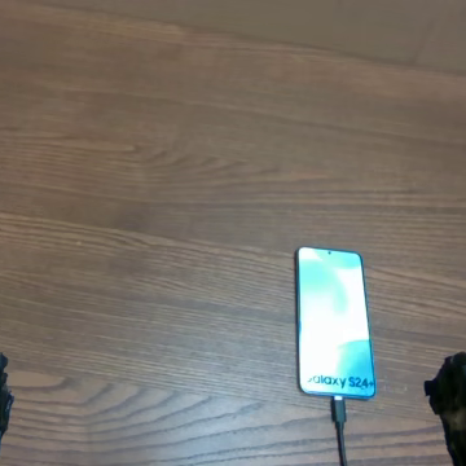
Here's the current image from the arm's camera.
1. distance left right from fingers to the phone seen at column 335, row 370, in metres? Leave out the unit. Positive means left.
-0.124
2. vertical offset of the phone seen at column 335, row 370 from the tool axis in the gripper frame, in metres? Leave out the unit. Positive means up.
-0.231
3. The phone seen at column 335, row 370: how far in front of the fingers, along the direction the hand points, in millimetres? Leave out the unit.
241
